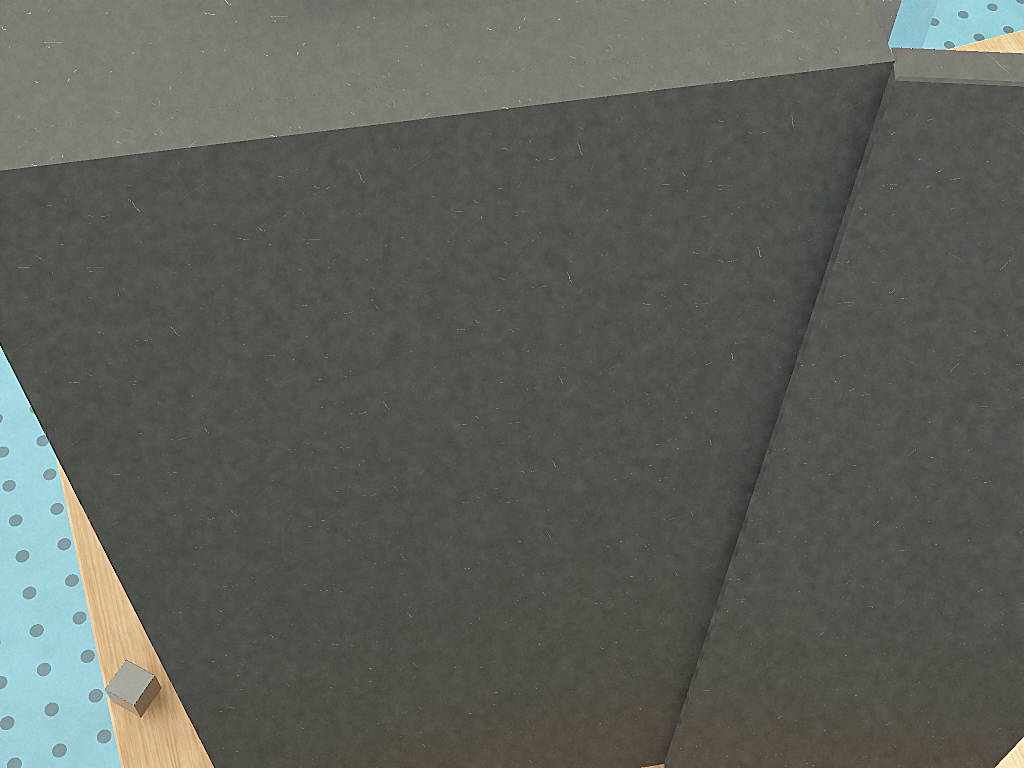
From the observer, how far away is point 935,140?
486 mm

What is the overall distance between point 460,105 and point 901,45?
1.368 meters

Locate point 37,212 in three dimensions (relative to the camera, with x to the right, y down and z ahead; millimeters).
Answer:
(-144, -52, 456)

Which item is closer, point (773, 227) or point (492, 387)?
point (773, 227)

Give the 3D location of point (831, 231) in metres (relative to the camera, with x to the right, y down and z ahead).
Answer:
(0.115, -0.055, 0.539)

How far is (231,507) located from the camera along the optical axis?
63.5 centimetres

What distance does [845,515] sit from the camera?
0.713 m

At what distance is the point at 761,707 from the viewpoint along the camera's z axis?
3.091ft

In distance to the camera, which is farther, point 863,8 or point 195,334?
point 195,334

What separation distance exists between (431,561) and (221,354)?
21.2 cm

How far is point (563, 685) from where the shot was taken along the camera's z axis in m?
0.894

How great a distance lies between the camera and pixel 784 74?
1.515 feet

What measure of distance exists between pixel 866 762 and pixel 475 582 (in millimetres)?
413

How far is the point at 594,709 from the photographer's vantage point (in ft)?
3.089

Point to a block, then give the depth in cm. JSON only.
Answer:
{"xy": [133, 688], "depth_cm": 106.6}

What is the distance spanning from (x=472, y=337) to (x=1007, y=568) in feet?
1.139

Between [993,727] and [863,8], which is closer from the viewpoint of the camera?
[863,8]

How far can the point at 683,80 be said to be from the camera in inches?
18.11
